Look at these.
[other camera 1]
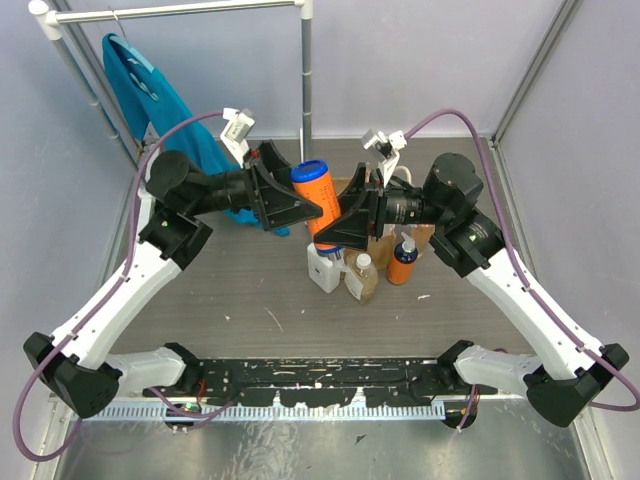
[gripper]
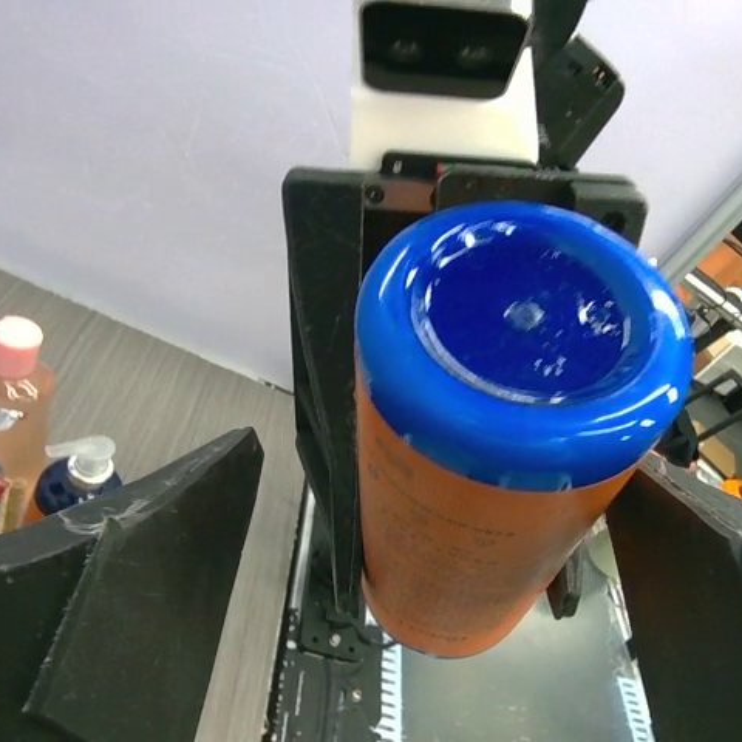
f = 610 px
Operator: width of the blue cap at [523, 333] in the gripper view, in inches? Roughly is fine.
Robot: 2 in
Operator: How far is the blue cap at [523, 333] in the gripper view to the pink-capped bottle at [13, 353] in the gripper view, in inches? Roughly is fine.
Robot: 17 in
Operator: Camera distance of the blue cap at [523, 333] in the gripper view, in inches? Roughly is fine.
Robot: 4 in
